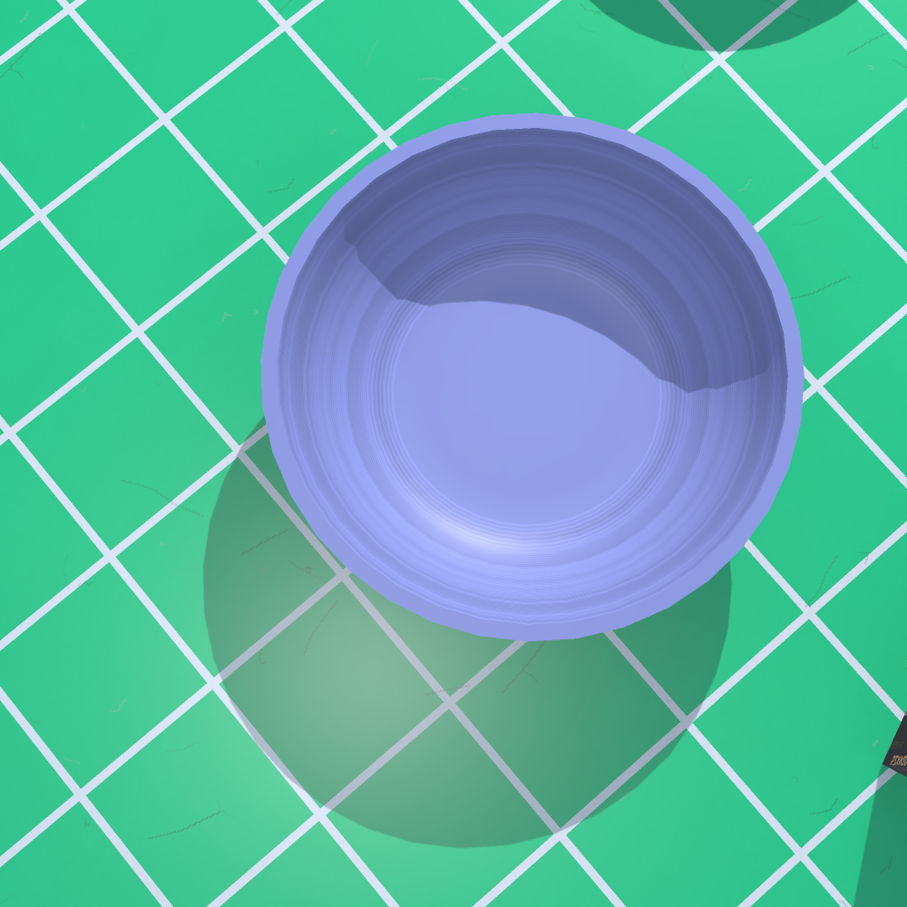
Q: The surface at [704, 208] — depth, in cm? No need to be exact. Tell me briefly.
A: Approximately 28 cm.
Q: Estimate the real-world distance between the surface at [481, 598] and the bowl at [532, 376]. Give it in cm. No need to be exact. Tell me briefly.
A: approx 5 cm
Q: What's the straight distance from the surface at [598, 417] over to the surface at [613, 132], in cm? No need to be exact. Tell me briefly.
A: Roughly 5 cm.
Q: What is the distance between the camera and the bowl at [532, 376], in cm? No need to be exact. Tell me briefly.
A: I'd estimate 29 cm.
Q: Measure how far the surface at [432, 594] and the surface at [704, 208] are from each other. Give it in cm. No need to be exact. Tell me briefly.
A: Best guess: 9 cm.
Q: What's the distance between the surface at [1, 310] and the surface at [541, 194], in cm? No need to be exact. Tell me briefly.
A: It comes to 11 cm.
Q: Would the surface at [598, 417] be more than 10 cm from the camera in this shot?
A: Yes
Q: How far does the camera sit from the surface at [1, 310], in cm? No need to be exact. Tell me briefly.
A: Its depth is about 30 cm.
